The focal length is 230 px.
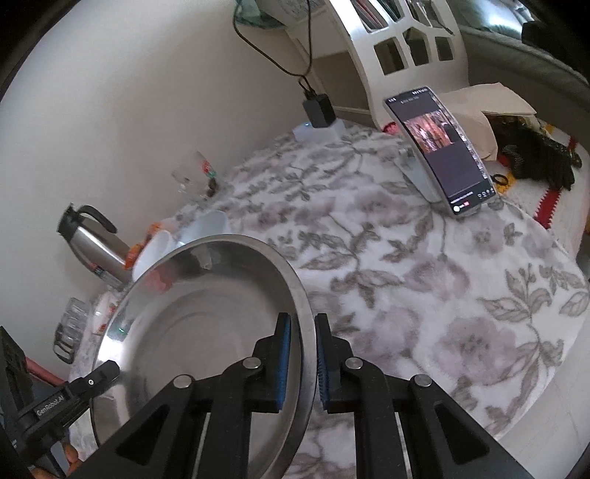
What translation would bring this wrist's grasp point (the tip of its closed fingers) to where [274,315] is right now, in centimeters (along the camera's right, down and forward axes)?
(-1.9, 0.2, 2.4)

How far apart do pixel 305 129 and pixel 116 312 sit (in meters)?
0.470

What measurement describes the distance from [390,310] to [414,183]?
0.174m

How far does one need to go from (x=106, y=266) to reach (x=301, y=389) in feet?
1.973

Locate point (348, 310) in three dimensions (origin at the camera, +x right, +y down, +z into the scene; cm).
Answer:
(4.6, 4.8, 20.7)

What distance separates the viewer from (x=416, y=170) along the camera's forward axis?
26.6 centimetres

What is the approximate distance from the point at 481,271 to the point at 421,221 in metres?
0.088

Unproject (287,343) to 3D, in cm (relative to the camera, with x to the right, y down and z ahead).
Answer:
(-0.5, 3.7, 9.5)

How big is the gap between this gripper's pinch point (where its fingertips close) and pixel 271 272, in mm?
42

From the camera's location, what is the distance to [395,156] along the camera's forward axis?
306 mm

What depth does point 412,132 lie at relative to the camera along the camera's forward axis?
0.200m

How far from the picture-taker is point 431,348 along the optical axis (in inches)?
6.05

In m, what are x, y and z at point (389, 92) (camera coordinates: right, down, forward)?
(0.171, -0.318, 0.320)

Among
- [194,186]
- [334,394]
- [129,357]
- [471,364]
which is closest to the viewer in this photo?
[334,394]

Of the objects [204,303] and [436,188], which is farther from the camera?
[436,188]

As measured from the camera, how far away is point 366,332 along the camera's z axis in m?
0.187

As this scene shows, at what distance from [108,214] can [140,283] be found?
1.765 ft

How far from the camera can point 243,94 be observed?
0.470 metres

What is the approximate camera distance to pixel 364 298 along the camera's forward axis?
0.206 m

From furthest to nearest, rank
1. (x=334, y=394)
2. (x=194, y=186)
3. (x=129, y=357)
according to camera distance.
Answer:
(x=194, y=186) > (x=129, y=357) > (x=334, y=394)

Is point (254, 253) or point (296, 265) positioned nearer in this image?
point (254, 253)

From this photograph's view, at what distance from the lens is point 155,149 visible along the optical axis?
46.7cm

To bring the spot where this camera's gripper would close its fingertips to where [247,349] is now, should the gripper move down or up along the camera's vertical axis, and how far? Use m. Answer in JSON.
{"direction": "down", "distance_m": 0.027}

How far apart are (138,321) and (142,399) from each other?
0.278 feet

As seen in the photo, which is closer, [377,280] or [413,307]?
[413,307]

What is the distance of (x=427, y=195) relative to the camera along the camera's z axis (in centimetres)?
23.7

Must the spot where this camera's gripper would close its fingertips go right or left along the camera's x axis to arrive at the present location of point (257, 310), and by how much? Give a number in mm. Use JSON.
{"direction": "left", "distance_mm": 32}
